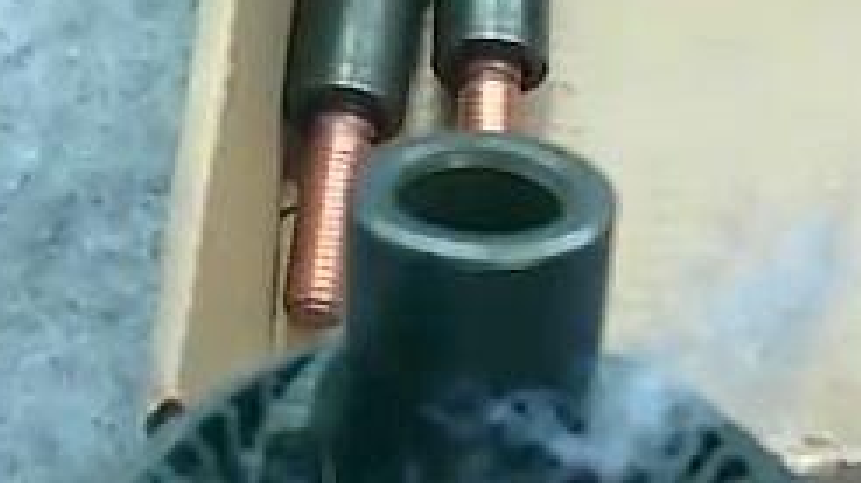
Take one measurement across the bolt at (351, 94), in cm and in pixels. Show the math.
Physical size ~ 1.7 cm
Edges: (290, 86), (404, 102)
Size in the image = sqrt((404 - 290)**2 + (102 - 86)**2) = 115 px
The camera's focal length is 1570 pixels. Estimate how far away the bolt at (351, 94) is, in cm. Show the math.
Distance from the camera = focal length * physical size / size in the image = 1570 * 1.7 / 115 = 23.2 cm
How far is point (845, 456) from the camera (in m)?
0.17
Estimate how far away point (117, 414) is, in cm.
21.8
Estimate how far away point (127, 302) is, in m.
0.23
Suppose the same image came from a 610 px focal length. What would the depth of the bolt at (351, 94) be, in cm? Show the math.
Distance from the camera = focal length * physical size / size in the image = 610 * 1.7 / 115 = 9.0 cm
